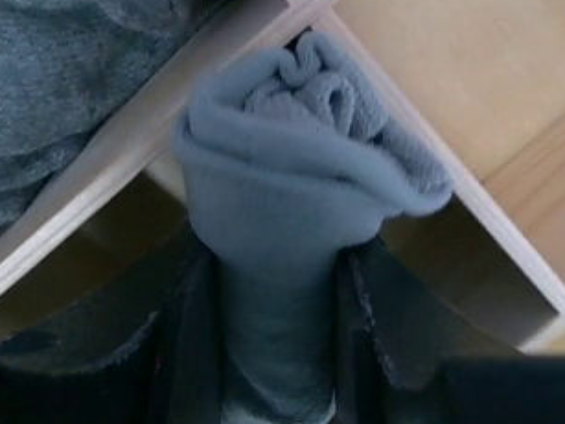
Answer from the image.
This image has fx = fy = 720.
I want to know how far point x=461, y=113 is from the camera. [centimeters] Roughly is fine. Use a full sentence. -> Along the camera's viewing axis, point x=461, y=113 is 16 cm out.
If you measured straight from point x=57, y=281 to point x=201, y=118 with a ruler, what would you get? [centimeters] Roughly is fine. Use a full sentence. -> The distance of point x=57, y=281 from point x=201, y=118 is about 7 cm.
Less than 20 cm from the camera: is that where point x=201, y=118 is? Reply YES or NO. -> YES
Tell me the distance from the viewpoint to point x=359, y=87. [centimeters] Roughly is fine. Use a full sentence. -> From the viewpoint of this photo, point x=359, y=87 is 11 cm away.
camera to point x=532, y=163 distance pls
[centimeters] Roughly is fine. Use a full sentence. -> In this image, the depth of point x=532, y=163 is roughly 17 cm.
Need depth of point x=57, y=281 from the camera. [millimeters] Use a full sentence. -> Seen from the camera, point x=57, y=281 lies at a depth of 155 mm.
